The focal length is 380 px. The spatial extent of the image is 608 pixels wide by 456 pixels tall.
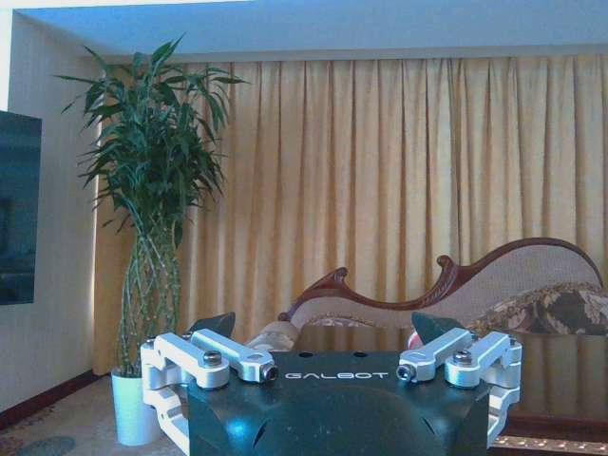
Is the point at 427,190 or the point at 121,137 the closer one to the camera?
the point at 121,137

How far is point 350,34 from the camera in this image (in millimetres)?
2228

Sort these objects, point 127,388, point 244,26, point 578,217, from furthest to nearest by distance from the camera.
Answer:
1. point 578,217
2. point 244,26
3. point 127,388

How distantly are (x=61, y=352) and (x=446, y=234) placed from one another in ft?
8.614

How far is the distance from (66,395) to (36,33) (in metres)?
2.223

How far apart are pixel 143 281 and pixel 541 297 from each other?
1.984 m

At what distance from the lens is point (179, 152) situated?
77.84 inches

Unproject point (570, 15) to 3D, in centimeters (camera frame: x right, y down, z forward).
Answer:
(142.2, -116.7, 200.1)

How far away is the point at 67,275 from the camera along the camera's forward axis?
2.442m

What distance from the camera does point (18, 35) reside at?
2050 mm

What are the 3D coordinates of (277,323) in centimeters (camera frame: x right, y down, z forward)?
(-14.9, 48.2, 198.3)

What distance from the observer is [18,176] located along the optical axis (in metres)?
1.835

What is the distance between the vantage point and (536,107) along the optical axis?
254.9 cm

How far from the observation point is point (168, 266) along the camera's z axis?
200.5cm

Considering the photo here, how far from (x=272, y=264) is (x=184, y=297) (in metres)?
0.655

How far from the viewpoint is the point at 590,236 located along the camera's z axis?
2469 millimetres

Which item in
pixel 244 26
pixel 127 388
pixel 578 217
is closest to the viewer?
pixel 127 388

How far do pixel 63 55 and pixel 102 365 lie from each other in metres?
2.113

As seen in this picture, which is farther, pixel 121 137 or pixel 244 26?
pixel 244 26

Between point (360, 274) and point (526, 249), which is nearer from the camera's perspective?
point (526, 249)

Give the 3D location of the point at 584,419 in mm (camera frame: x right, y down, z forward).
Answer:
(324, 218, 432)

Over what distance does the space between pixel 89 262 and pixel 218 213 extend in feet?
3.238

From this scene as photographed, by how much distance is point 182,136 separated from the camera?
6.373 feet
